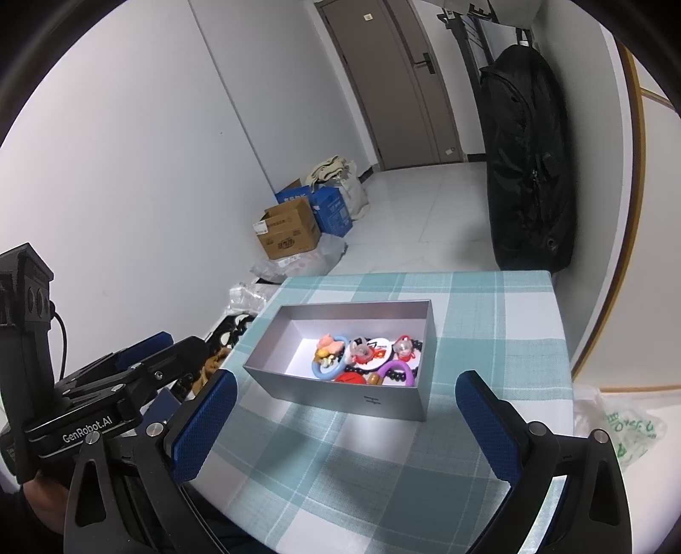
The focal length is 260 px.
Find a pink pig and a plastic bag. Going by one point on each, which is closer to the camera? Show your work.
Pink pig: at (327, 343), depth: about 30.0 cm
Plastic bag: at (320, 260), depth: about 122.0 cm
Comparison: 30.0 < 122.0
Answer: pink pig
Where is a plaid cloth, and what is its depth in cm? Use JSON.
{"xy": [308, 480], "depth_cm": 19.7}
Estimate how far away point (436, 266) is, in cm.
105.5
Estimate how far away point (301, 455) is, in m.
0.220
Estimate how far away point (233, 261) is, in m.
1.198
